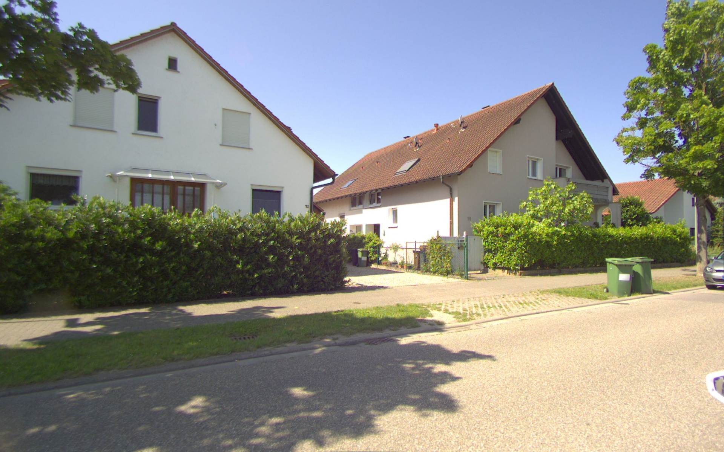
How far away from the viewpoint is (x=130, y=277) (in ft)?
26.8

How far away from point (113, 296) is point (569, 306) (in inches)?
400

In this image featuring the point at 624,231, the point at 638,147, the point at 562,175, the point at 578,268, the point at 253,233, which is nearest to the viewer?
the point at 253,233

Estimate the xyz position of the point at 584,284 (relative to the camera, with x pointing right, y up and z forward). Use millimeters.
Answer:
(7184, -1766, 12138)

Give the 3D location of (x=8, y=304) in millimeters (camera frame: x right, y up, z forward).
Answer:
(-6900, -1406, 7199)

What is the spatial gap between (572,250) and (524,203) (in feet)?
9.80

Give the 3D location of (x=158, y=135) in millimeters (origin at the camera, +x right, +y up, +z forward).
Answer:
(-7034, 3061, 12690)

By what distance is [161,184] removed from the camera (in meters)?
14.3

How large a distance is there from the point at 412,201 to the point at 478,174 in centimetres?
390

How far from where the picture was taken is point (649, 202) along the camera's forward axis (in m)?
28.9

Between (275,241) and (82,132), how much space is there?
24.2 ft

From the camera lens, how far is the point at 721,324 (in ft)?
21.3

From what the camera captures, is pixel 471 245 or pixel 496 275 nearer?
pixel 496 275

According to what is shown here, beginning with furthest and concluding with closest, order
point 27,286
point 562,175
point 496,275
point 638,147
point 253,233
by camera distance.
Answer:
point 562,175
point 638,147
point 496,275
point 253,233
point 27,286

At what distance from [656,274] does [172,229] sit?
17871 mm

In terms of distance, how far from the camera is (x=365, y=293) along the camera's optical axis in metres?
9.88

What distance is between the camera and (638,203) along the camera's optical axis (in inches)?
1067

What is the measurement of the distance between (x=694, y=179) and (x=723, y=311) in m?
10.6

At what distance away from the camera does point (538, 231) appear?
16220 mm

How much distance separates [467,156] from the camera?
17.9 metres

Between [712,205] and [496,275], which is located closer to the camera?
[496,275]

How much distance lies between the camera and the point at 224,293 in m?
9.52
